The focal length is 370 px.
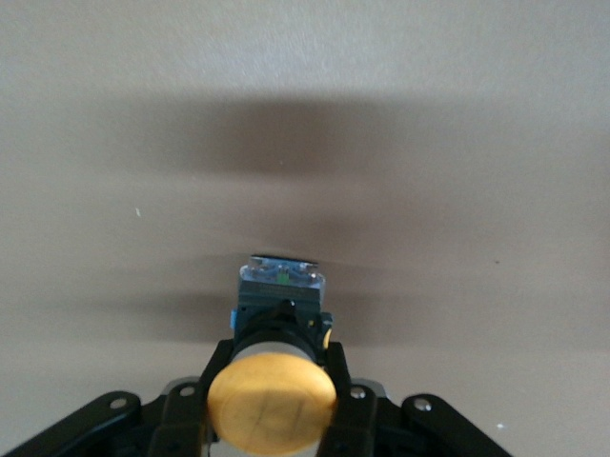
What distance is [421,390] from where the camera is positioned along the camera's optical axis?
0.202 m

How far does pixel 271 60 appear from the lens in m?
0.147

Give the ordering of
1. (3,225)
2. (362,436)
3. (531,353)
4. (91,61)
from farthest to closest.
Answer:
(531,353)
(3,225)
(91,61)
(362,436)

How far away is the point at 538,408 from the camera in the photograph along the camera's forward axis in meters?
0.206

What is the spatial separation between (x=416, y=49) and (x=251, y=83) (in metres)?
0.067

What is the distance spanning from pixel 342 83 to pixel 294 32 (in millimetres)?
27

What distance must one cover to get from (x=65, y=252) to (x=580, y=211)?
0.242m

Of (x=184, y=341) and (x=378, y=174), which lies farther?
(x=184, y=341)

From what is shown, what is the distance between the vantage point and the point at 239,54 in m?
0.146

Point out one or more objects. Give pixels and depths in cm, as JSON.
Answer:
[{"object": "orange-yellow button", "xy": [273, 399], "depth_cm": 10.5}]

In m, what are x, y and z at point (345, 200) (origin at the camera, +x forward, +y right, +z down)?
(0.166, 0.017, -0.013)

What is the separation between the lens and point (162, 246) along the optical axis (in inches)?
6.85

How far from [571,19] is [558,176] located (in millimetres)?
62

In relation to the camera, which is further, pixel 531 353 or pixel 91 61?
pixel 531 353

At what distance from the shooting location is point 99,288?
7.15 inches

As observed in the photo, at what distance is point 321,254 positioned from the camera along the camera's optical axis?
17.5 cm

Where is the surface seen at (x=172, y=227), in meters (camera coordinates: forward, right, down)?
(0.171, -0.063, -0.001)

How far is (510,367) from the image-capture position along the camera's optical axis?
0.646 feet
